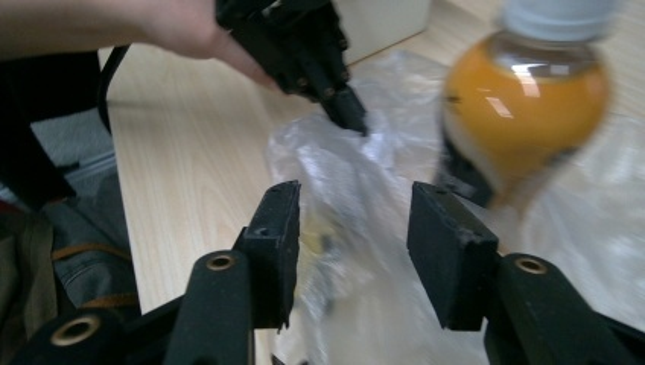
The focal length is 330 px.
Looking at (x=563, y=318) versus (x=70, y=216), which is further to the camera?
(x=70, y=216)

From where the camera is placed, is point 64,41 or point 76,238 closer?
point 64,41

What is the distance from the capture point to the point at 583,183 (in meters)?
0.200

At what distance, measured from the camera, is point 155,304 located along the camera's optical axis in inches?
8.92

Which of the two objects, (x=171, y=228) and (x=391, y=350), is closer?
(x=391, y=350)

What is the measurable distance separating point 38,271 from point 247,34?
30.5 centimetres

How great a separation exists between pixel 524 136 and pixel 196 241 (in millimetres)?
224

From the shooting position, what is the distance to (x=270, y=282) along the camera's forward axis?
74 mm

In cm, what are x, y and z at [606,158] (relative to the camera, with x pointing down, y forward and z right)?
(-1.4, 19.9, 17.2)

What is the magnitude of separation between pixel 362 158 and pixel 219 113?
6.52 inches

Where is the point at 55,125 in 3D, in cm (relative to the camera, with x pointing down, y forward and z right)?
(-23.9, 137.8, -112.1)

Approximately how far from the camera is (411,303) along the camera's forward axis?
19.7cm

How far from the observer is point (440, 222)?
3.22 inches

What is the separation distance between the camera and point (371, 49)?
353 millimetres

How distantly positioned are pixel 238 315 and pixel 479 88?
4.35 inches

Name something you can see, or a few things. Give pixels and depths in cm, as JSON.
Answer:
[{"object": "bottle", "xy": [525, 114], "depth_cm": 11.2}]

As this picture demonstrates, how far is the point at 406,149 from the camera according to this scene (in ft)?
0.847

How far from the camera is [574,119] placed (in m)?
0.109
